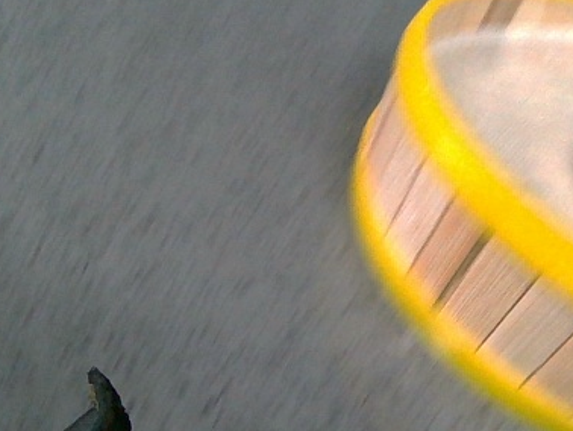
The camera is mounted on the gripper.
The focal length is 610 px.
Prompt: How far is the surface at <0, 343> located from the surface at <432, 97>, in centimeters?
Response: 15cm

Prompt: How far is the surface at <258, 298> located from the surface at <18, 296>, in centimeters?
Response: 7cm

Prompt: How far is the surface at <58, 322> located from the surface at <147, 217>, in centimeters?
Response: 5cm

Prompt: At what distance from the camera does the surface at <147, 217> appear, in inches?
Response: 8in

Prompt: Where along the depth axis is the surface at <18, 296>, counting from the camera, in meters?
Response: 0.18m

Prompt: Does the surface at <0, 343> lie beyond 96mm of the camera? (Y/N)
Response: Y

